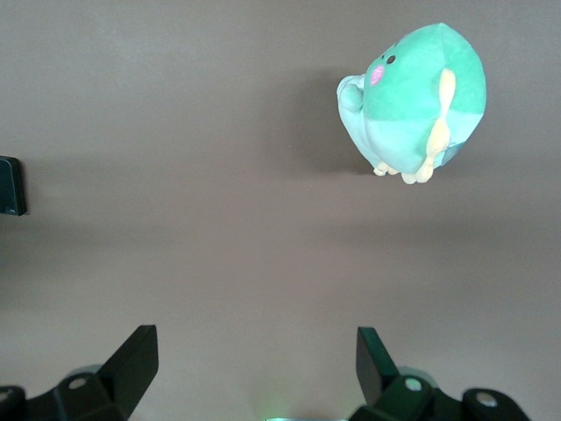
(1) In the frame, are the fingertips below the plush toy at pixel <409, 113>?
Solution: yes
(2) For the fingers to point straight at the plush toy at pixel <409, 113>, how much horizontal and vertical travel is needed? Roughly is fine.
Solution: 12 cm right, 13 cm up
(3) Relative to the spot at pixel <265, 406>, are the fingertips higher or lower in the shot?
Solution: higher
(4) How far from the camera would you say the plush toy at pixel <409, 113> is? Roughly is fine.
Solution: 28 cm
